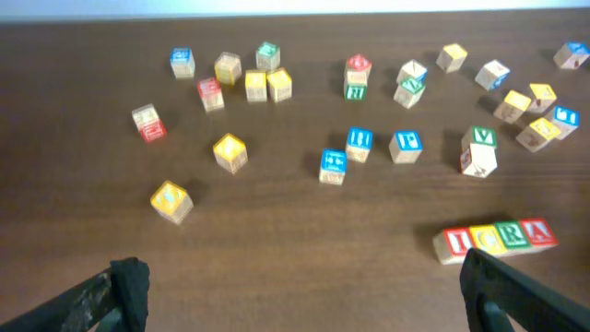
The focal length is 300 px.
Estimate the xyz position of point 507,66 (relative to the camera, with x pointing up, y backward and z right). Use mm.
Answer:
(180, -533, 382)

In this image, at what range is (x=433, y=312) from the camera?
31.2 centimetres

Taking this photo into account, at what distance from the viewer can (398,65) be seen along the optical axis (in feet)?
1.734

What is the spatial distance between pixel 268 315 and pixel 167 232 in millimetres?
151

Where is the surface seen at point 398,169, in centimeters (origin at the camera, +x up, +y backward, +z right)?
(-0.3, -40.8, 14.1)

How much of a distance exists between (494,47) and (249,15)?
0.481m

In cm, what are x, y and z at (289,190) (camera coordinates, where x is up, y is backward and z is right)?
(-3.0, -38.6, -0.8)

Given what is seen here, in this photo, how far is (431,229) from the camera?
1.188ft

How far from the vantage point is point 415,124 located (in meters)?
0.453

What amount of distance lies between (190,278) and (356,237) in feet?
0.631

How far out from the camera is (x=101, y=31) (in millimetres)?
566

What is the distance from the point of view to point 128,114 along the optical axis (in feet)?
1.481

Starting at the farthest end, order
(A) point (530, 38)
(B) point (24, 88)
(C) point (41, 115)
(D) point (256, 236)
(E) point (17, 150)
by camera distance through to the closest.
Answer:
(A) point (530, 38) → (B) point (24, 88) → (C) point (41, 115) → (E) point (17, 150) → (D) point (256, 236)

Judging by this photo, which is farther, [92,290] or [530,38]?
[530,38]

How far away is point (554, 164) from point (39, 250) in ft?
2.194

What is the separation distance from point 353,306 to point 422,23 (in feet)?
1.840

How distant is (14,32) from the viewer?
0.559 m

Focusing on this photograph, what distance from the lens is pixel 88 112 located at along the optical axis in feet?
1.483

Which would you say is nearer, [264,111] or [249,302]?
[249,302]

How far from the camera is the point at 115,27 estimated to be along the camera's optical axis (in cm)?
57.5

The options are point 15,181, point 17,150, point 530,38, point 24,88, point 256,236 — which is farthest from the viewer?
point 530,38

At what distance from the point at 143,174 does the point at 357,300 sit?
30.7 centimetres

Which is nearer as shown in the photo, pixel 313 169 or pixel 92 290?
pixel 92 290
